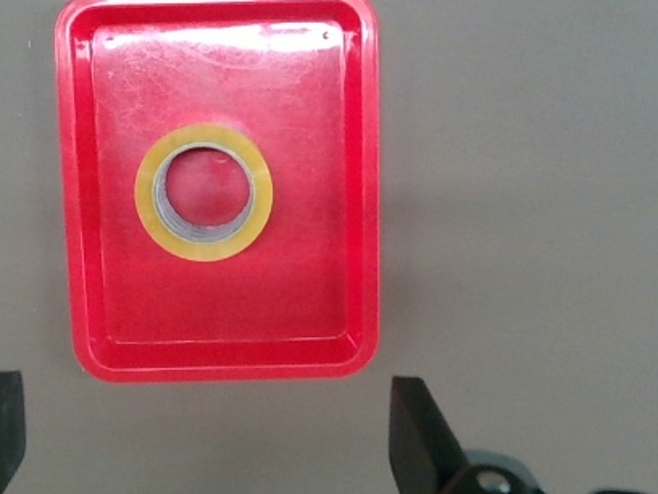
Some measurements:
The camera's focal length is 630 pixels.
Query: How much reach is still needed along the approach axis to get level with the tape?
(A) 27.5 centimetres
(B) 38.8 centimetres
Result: B
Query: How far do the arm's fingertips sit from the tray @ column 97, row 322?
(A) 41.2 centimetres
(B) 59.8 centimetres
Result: A
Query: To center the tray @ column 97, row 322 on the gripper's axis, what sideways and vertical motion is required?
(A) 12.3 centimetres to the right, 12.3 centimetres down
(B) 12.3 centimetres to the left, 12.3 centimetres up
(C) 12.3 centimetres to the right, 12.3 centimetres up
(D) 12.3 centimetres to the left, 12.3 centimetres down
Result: D
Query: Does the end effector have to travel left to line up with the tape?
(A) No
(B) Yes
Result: B
